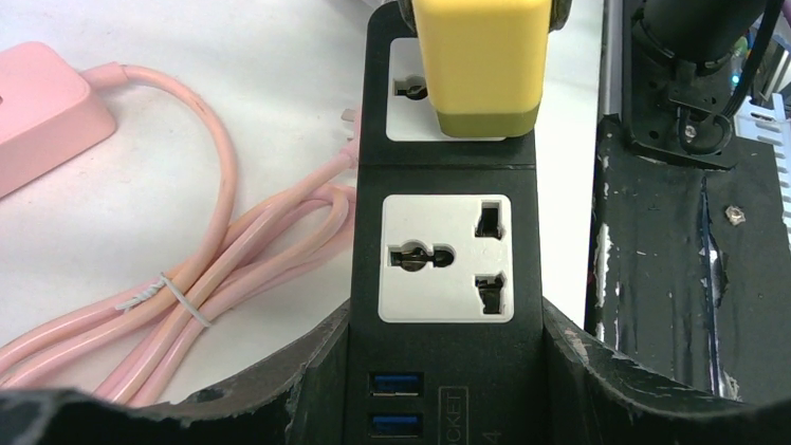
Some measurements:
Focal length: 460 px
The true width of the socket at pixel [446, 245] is 1.3 inches.
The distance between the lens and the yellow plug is 3.3 inches.
